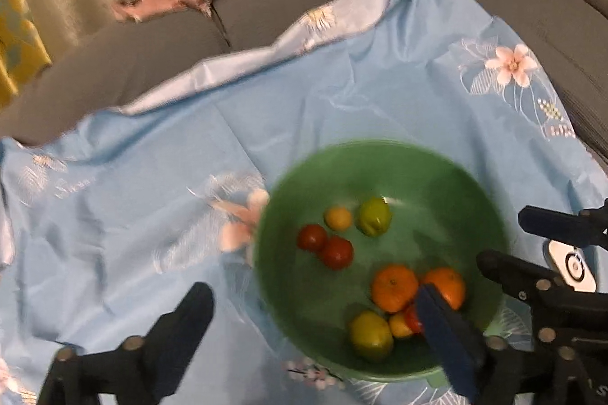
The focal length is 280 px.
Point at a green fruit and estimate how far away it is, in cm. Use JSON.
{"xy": [375, 216], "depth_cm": 26.1}
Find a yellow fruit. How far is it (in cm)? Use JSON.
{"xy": [370, 336], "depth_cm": 20.1}
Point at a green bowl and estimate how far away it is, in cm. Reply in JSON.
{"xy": [466, 196], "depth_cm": 23.0}
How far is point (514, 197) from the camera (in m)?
0.303
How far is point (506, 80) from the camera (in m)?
0.402
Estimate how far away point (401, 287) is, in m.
0.215
